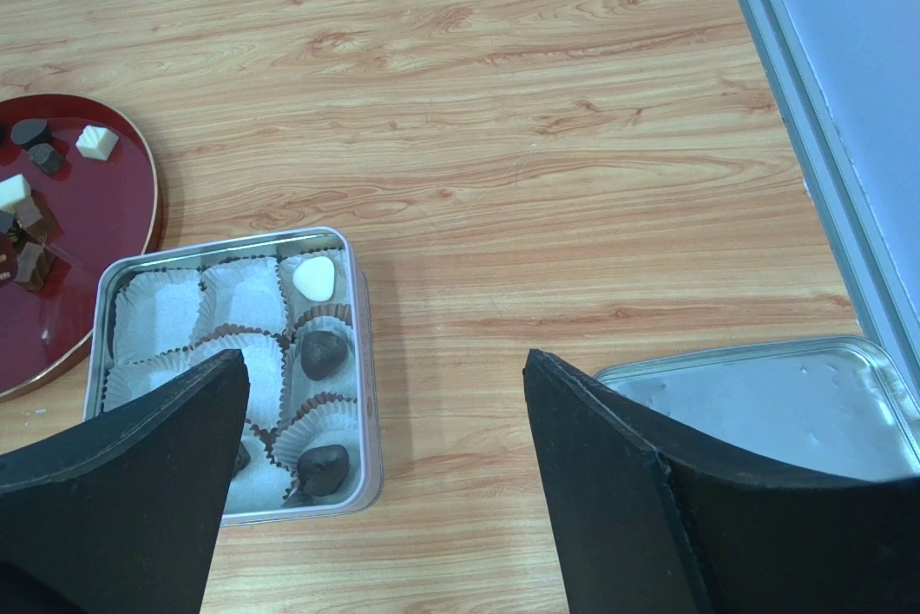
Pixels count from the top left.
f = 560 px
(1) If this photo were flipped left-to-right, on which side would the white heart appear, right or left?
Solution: right
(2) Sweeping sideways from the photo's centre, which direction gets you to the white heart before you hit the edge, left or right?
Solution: left
